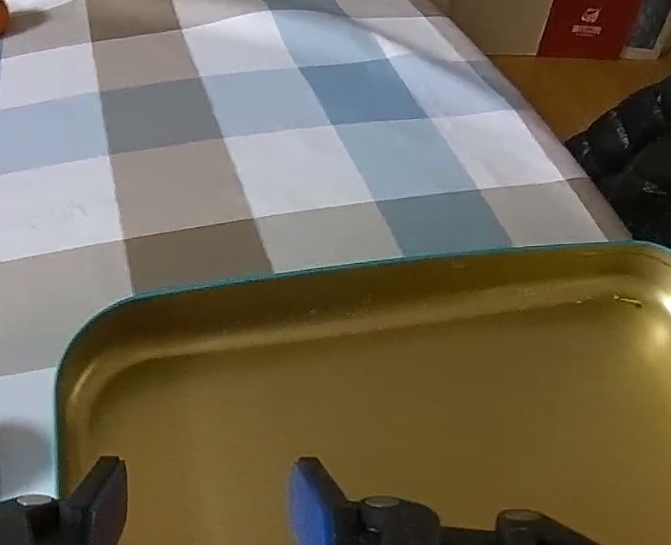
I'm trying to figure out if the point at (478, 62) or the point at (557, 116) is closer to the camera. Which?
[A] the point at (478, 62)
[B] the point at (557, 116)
[A] the point at (478, 62)
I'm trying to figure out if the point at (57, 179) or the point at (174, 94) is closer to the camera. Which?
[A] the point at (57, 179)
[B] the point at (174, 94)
[A] the point at (57, 179)
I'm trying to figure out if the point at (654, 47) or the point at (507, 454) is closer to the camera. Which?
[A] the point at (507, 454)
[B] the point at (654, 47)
[A] the point at (507, 454)
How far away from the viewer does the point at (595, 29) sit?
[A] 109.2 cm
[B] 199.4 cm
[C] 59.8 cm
[B] 199.4 cm
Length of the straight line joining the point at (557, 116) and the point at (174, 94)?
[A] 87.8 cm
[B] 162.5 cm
[B] 162.5 cm
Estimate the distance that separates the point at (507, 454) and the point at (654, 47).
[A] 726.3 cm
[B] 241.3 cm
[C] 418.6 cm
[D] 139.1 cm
[B] 241.3 cm
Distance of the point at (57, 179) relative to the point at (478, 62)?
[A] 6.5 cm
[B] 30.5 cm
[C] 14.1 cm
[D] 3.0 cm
[B] 30.5 cm
